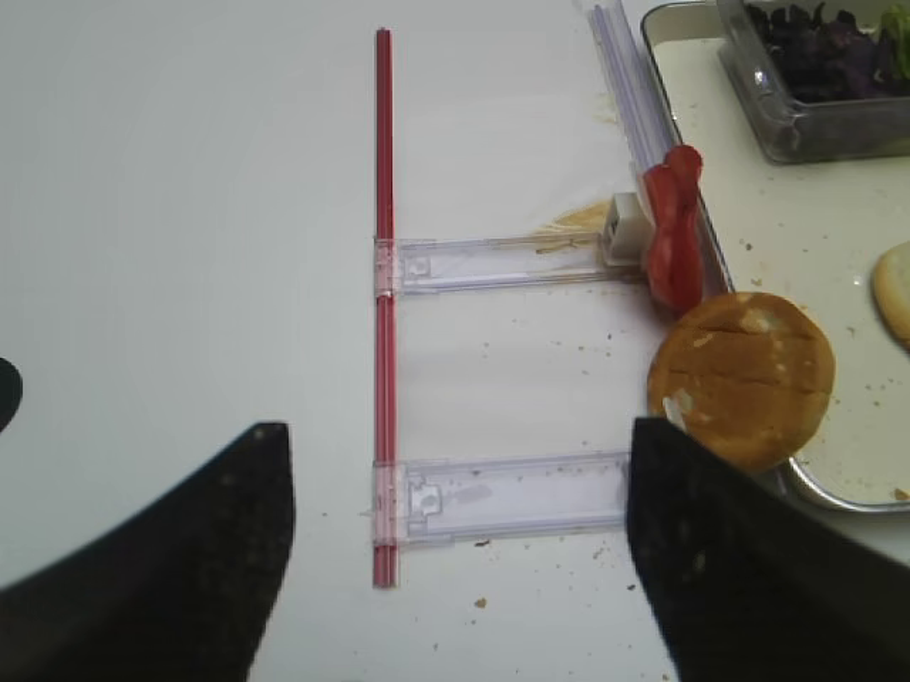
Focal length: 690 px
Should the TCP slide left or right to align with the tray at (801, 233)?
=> Right
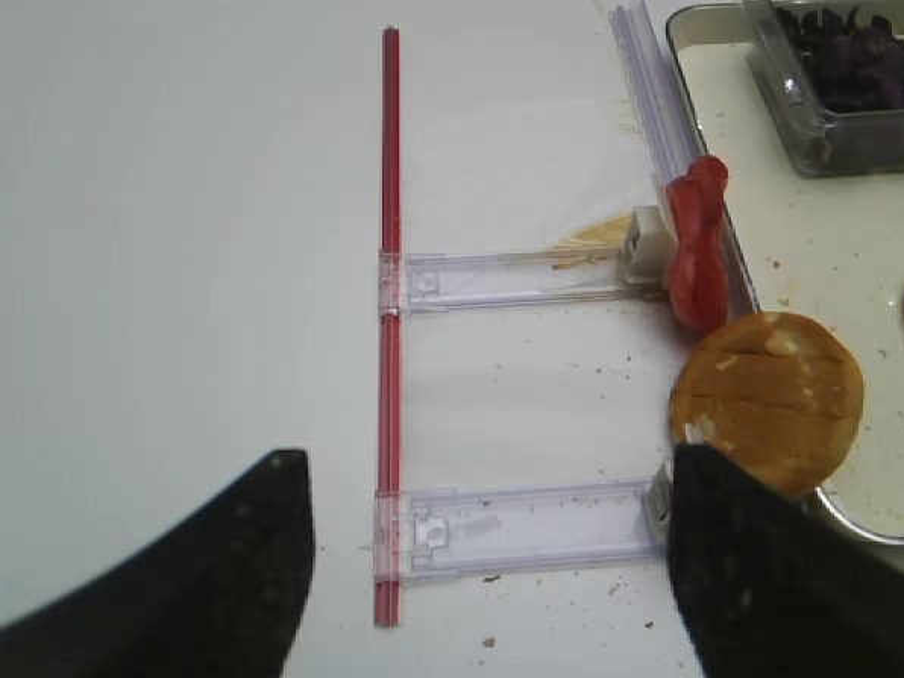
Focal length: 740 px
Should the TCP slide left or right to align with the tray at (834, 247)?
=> Right
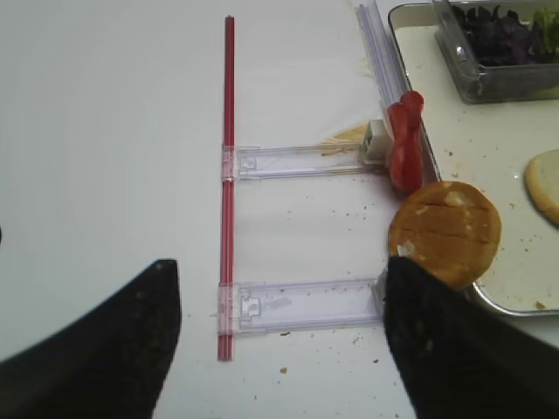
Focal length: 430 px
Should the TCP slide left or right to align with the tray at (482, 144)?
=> Right
